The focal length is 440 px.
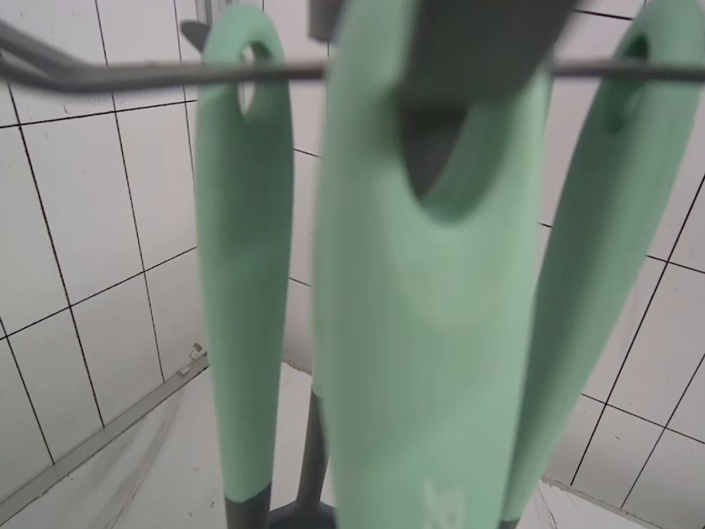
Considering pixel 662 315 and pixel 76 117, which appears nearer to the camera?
pixel 662 315

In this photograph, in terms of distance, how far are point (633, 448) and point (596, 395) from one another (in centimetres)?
6.9

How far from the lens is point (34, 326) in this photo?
0.459 m

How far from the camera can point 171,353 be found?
60.0 cm

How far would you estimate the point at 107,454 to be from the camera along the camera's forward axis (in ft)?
1.541

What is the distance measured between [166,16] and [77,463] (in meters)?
0.415

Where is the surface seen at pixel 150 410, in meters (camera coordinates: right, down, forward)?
(-0.211, 0.148, 0.514)

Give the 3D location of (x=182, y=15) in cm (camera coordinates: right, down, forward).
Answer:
(-16.9, -23.9, 49.0)

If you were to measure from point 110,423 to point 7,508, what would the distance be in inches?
3.78

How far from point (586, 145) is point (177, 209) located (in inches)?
21.63

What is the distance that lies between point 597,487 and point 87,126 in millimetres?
629

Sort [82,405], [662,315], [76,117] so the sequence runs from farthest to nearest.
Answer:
[82,405], [76,117], [662,315]

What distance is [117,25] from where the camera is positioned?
1.451 feet

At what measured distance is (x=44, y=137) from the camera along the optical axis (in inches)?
16.44

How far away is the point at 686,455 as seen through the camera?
40.6 centimetres

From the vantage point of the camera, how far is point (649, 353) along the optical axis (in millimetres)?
392

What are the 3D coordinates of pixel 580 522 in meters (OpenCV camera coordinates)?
(0.229, 0.242, 0.415)

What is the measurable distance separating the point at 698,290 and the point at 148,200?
1.821 ft

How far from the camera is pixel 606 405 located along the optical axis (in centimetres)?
43.5

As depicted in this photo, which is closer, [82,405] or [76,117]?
[76,117]

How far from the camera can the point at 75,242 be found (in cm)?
46.9

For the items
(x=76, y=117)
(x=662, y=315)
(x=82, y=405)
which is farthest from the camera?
(x=82, y=405)
